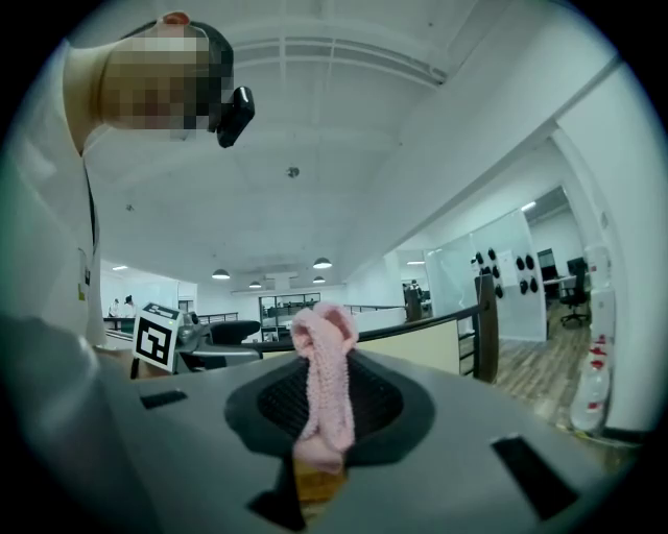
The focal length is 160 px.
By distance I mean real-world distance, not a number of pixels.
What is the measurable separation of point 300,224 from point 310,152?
204.4 centimetres

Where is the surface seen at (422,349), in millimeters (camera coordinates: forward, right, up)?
(907, 579, -530)

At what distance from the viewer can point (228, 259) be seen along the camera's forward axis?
15.932ft

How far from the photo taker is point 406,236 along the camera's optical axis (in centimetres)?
245.1

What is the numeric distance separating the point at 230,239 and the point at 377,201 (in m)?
4.046

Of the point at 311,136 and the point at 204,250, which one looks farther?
the point at 204,250

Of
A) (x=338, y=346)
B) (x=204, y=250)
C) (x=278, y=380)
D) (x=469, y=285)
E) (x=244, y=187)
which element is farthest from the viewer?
(x=204, y=250)

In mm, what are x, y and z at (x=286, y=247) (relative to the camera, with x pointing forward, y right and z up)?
(4946, -1577, 735)

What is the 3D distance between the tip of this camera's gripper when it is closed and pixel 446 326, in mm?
1238

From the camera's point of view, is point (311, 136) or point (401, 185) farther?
point (401, 185)

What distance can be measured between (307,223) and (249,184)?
70.56 inches

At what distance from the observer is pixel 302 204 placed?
11.108 ft

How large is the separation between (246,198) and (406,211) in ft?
10.079

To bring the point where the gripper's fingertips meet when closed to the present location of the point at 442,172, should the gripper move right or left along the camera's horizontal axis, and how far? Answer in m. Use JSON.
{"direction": "right", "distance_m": 1.249}

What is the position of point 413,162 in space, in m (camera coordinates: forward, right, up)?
(1.868, 1.131, 1.560)

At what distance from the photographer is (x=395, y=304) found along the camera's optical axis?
350.4 centimetres

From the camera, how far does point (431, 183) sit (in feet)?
5.405

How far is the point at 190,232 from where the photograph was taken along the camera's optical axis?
329.0 cm

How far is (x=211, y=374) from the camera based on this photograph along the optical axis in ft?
0.171

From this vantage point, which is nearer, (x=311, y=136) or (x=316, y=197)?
(x=311, y=136)

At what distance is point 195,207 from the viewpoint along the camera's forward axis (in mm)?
2650

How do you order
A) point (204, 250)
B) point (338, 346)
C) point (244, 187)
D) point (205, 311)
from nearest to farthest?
point (338, 346)
point (244, 187)
point (204, 250)
point (205, 311)

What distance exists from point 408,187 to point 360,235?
218.8 cm

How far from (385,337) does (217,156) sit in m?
3.271

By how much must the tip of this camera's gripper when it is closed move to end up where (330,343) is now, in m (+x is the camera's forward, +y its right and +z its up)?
(-0.012, 0.004, 0.006)

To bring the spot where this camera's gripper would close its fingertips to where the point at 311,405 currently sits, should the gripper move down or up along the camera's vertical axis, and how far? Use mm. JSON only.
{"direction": "down", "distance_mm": 33}

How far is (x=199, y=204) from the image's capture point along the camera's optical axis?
8.647 feet
